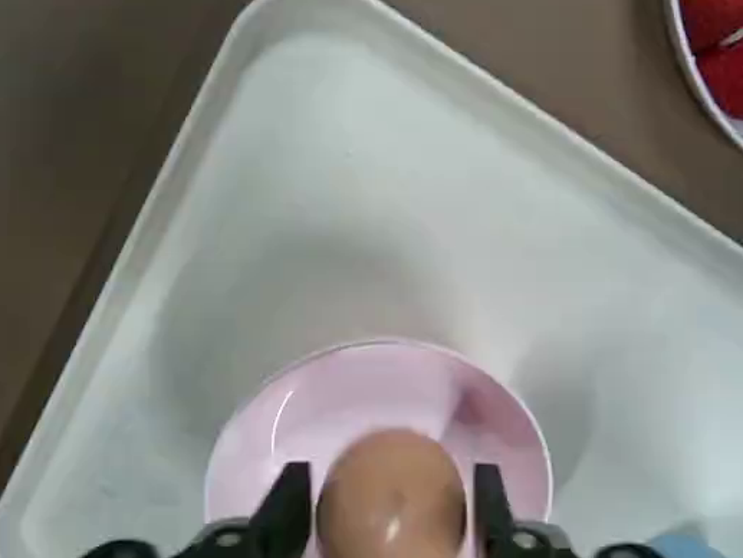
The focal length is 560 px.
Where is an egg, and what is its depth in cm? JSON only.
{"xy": [390, 509], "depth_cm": 13.4}
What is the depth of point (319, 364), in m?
0.188
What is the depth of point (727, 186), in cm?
22.9
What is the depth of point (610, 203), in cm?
22.2
